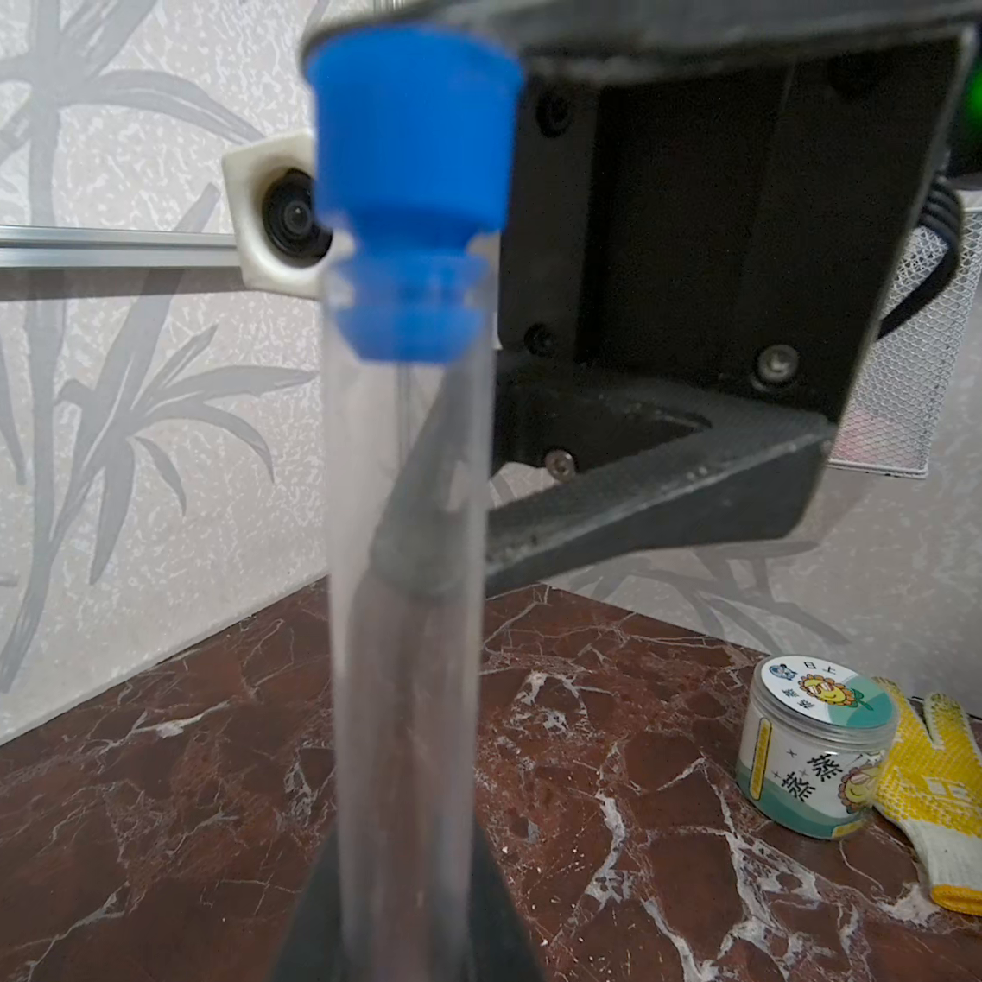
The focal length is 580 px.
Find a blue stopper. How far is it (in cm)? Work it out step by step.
Position in the image: (415, 91)
Opposite edges: (316, 190), (507, 197)
Span in pixels = sqrt((507 - 316)^2 + (197 - 190)^2) = 191 px
Physical span ≈ 1.5 cm
Distance from the camera = focal length * physical span / span in pixels = 580 * 1.5 / 191 = 4.6 cm
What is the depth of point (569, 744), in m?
0.488
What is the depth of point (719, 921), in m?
0.351
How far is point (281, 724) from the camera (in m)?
0.523
